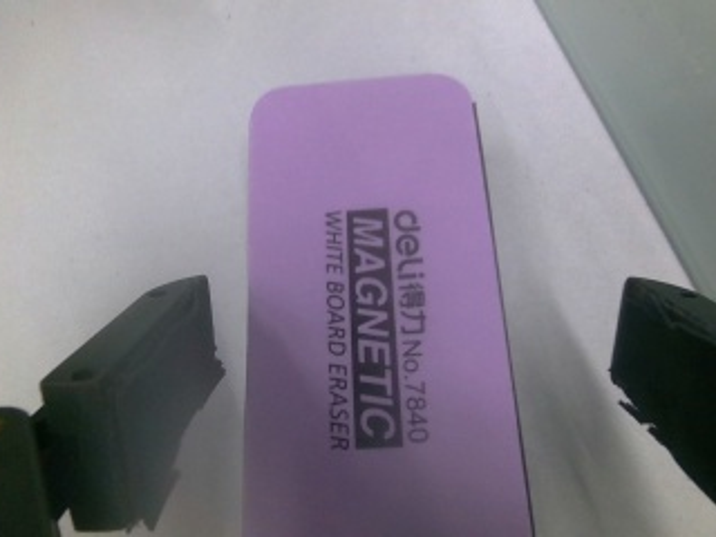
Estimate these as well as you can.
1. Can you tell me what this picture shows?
A purple Deli magnetic whiteboard eraser lies on a pale surface between the two dark fingers of a gripper.
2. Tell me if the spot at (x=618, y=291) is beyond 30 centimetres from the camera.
nope
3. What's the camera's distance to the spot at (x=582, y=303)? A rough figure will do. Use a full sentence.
The camera depth at the spot at (x=582, y=303) is 12 centimetres.
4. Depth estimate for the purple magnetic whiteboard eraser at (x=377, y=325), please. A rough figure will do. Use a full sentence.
The z-distance from the camera to the purple magnetic whiteboard eraser at (x=377, y=325) is 9 centimetres.
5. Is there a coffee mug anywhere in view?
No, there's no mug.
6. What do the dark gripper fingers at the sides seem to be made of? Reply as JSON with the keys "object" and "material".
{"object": "gripper fingers", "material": "black plastic or rubber"}
